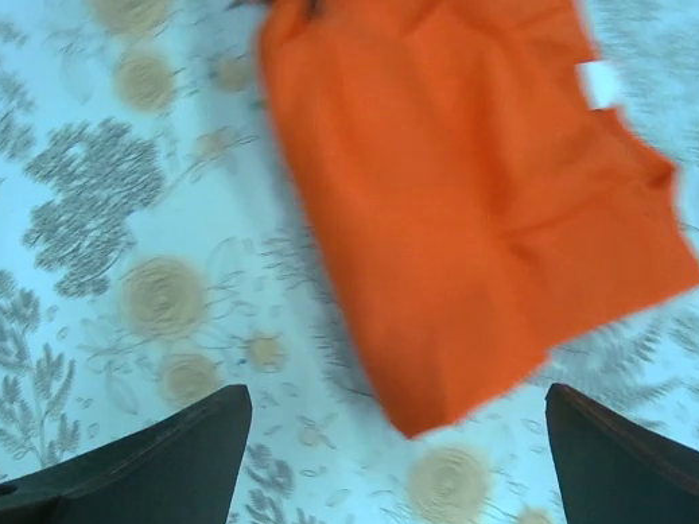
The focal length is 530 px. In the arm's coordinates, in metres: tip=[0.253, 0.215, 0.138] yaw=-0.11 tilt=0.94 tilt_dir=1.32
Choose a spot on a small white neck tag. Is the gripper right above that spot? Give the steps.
Small white neck tag: at (597, 74)
Spot straight below the gripper: (353, 378)
Offset right in the image ≈ 0.135 m
Offset up in the image ≈ 0.170 m
Image right, in the arm's axes = (cos(yaw), sin(yaw)) = (cos(-0.11), sin(-0.11)) = (0.994, -0.110)
Image up, in the arm's axes = (-sin(yaw), cos(yaw)) = (0.110, 0.994)
Move = offset right * image right + offset up * image up = 0.135 * (0.994, -0.110) + 0.170 * (0.110, 0.994) = (0.153, 0.154) m
Target = tip + move = (0.253, 0.215) + (0.153, 0.154) = (0.406, 0.369) m
Length of the move = sqrt(0.153^2 + 0.154^2) = 0.217 m
Lined up (within 0.02 m)? 0.217 >= 0.02, so no
